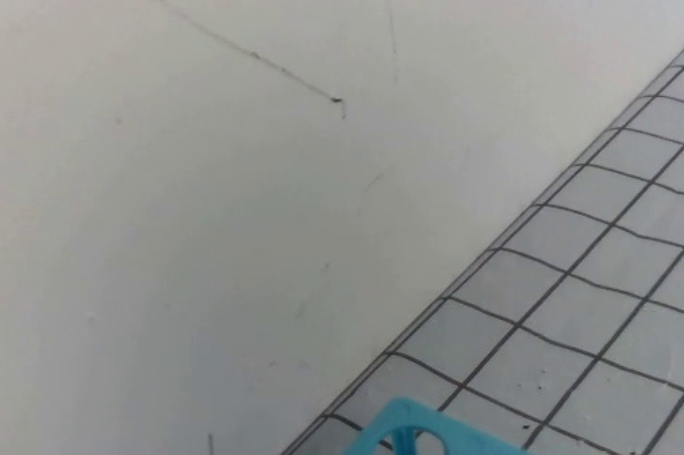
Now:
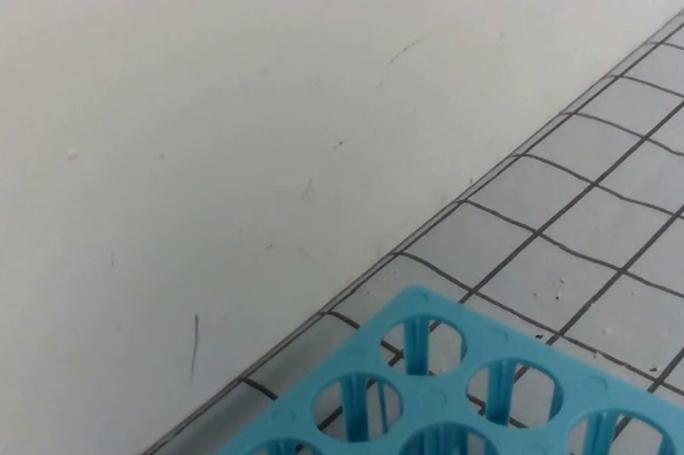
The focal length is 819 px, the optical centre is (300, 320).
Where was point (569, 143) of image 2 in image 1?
[541, 235]
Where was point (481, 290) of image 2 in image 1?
[470, 385]
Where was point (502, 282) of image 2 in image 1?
[488, 376]
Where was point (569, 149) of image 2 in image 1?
[542, 240]
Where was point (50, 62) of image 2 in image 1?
[69, 247]
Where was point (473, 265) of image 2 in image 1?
[461, 360]
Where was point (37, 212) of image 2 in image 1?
[63, 370]
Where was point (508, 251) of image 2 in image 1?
[492, 345]
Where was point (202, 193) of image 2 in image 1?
[206, 330]
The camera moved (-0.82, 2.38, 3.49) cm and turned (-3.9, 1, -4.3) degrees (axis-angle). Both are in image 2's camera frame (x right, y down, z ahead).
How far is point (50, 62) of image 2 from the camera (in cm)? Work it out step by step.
Same point in image 1: (69, 247)
Lens distortion: small
Without the rotation = (69, 247) rotated by (3.9, -1, 4.3) degrees = (60, 172)
Disparity in y = 172 - 62 = 110 px
Pixels from centre = 172 - 320 = -148 px
Depth = (focal length * move down - pixels from centre * move ahead) / disparity = (819 * 2.38 - (-148) * 3.49) / 110 = (1949.22 - (-516.52)) / 110 = 2465.74 / 110 = 22.4 cm
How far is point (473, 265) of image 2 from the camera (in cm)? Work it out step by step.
Same point in image 1: (461, 360)
Lens distortion: small
Without the rotation = (461, 360) rotated by (3.9, -1, 4.3) degrees = (445, 316)
Disparity in y = 316 - 265 = 51 px
Pixels from centre = 316 - 320 = -4 px
Depth = (focal length * move down - pixels from centre * move ahead) / disparity = (819 * 2.38 - (-4) * 3.49) / 51 = (1949.22 - (-13.96)) / 51 = 1963.18 / 51 = 38.5 cm
